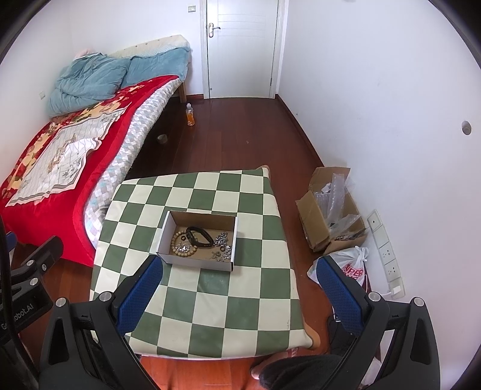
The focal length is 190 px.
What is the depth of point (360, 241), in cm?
79.8
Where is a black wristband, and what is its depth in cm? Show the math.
Position in the image: (191, 237)
Edge pixels: (186, 234), (213, 240)
Size in the image = sqrt((213 - 186)**2 + (240 - 234)**2) = 28 px
Actual size ~ 7.4 cm
Depth = focal length * actual size / size in the image = 190 * 7.4 / 28 = 50.2 cm
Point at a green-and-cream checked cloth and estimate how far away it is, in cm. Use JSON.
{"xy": [244, 312], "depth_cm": 38.4}
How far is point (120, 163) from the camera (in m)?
0.695
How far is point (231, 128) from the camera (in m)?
1.673
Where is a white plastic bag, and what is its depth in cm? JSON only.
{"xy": [351, 259], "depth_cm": 71.3}
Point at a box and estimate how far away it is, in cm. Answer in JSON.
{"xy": [177, 221], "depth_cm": 50.1}
